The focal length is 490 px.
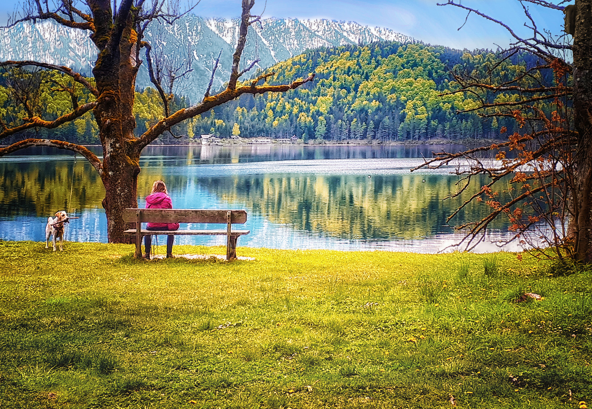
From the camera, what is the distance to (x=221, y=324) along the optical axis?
21.1ft

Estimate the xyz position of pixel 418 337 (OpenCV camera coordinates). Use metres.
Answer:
(1.48, 1.61, 5.88)

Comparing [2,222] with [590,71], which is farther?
[2,222]

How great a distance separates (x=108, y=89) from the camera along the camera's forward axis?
13.6 m

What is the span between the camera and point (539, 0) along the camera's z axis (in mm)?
8539

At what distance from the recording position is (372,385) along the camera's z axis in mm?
4680

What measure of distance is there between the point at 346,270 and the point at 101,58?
894 cm

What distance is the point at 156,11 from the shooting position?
16.5 m

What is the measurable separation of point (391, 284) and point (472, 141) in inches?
230

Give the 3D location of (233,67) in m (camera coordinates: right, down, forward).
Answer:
(-1.84, -4.00, 14.27)

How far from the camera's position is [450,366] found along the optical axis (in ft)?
16.4

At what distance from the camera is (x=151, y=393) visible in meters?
4.48

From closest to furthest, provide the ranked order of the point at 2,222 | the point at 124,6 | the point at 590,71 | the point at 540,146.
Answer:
the point at 590,71
the point at 540,146
the point at 124,6
the point at 2,222

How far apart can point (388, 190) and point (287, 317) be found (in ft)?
145

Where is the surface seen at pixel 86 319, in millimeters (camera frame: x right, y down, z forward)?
(-2813, 1542, 6535)

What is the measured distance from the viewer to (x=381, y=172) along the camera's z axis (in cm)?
7062

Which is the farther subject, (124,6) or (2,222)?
(2,222)

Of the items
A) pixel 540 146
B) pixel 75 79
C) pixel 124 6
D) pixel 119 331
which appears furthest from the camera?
pixel 75 79

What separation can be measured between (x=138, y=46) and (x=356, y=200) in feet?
94.6

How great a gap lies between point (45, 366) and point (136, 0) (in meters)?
14.5

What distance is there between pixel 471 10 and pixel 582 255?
461 centimetres

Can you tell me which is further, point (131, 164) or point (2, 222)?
point (2, 222)

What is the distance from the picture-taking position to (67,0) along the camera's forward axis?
593 inches
